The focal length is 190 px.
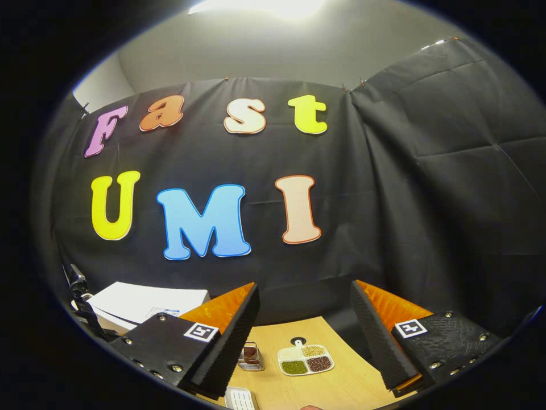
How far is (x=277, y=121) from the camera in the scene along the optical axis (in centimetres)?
77.8

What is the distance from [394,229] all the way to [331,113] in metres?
0.736

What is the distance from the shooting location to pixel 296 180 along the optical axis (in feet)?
2.502

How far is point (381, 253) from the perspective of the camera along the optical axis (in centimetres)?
68.5

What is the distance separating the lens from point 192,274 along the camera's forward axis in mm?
620

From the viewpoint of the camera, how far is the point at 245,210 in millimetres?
703

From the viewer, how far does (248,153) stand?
28.80 inches

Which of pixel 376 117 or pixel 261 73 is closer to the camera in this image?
pixel 376 117

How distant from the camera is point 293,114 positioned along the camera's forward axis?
0.802m

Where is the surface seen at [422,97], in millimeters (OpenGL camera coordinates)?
(547, 493, -399)

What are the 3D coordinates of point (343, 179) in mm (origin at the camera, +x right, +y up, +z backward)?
(326, 136, -794)

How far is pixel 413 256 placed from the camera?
0.523 metres

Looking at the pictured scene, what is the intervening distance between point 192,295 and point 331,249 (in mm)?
601

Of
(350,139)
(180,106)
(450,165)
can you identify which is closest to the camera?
(450,165)

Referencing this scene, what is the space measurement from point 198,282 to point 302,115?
38.26 inches

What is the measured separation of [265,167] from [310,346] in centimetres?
78.3

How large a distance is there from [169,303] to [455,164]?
3.320 feet

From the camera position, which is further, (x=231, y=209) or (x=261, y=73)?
(x=261, y=73)

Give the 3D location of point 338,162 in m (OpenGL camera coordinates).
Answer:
(0.302, 0.234, -0.799)

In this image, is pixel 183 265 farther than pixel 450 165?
Yes

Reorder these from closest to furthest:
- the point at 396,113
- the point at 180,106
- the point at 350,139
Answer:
1. the point at 396,113
2. the point at 180,106
3. the point at 350,139

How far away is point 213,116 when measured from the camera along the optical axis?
70.4 cm

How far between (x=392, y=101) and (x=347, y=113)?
29.9 cm
